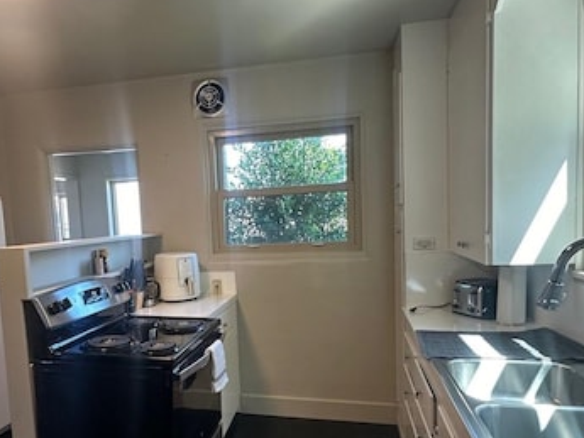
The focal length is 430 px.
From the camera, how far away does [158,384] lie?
1.63 m

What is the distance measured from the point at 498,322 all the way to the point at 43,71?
3.20 meters

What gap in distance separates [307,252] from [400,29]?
1476 millimetres

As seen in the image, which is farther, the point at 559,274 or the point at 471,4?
the point at 471,4

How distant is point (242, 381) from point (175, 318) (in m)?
1.08

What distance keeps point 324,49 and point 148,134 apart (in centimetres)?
138

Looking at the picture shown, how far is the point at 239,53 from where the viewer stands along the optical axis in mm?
2874

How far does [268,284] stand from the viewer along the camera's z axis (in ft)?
10.2

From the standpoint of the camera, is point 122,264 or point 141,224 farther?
point 141,224

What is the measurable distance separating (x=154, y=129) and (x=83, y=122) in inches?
24.0

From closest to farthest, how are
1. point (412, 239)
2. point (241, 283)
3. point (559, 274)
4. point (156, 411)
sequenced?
point (559, 274) → point (156, 411) → point (412, 239) → point (241, 283)

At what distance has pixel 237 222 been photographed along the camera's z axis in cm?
322

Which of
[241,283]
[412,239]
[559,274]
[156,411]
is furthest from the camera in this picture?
[241,283]

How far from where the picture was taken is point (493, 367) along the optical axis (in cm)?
162

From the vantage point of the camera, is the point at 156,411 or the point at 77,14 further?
the point at 77,14

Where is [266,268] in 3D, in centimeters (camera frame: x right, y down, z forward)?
(-21, 37, 312)

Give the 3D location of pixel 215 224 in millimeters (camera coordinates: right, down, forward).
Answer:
(-596, 53, 3193)

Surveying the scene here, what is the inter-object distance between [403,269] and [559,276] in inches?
49.9

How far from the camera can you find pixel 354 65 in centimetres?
307

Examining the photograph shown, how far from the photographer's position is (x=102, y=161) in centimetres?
510

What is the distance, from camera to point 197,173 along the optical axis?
317 centimetres

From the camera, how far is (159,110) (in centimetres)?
320

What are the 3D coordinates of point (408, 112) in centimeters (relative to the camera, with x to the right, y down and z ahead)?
(62, -58, 260)
